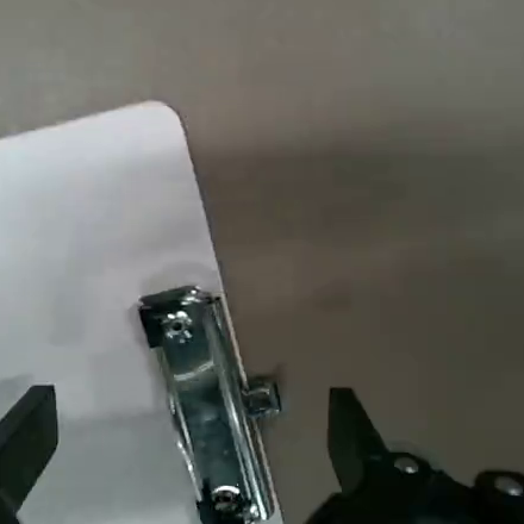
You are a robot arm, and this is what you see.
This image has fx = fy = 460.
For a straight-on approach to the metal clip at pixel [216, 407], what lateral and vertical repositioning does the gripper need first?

Right 7 mm and down 10 mm.

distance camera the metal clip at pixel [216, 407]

167 mm.

